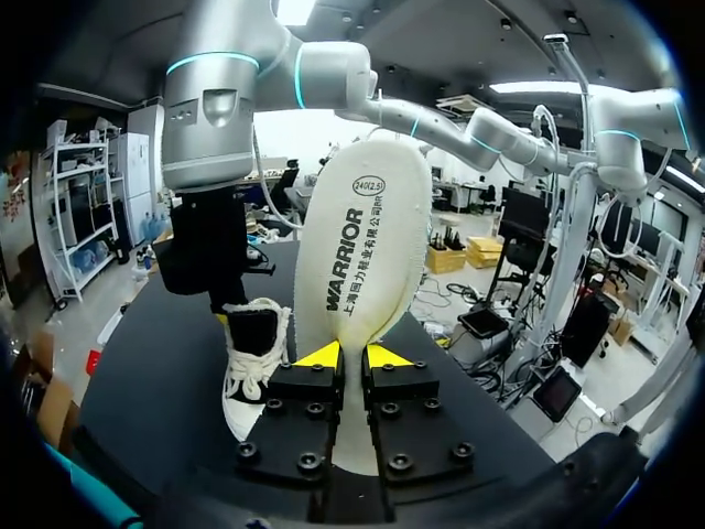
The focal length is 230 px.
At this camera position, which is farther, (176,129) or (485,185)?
(485,185)

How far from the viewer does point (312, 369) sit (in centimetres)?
8.0

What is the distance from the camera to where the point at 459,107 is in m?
3.939

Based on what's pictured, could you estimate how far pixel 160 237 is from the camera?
117.3cm

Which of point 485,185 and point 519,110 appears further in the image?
point 485,185

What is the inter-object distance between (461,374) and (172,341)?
1.702 ft

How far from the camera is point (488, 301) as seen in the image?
5.394 ft

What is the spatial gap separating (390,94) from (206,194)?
17.415 ft

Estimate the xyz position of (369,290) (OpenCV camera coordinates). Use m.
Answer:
(0.007, 0.015, 0.108)

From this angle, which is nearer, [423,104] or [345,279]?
[345,279]

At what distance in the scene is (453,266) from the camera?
2.371m

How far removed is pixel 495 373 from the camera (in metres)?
0.943

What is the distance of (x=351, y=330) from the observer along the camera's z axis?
10.7 centimetres

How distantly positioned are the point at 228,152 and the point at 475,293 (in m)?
2.151

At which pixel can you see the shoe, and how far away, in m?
[255,357], 0.242 m

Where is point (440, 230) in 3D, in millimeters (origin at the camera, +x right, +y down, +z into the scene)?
(1087, -359, 2818)

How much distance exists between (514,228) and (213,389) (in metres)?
1.760

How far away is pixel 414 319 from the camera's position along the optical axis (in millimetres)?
451
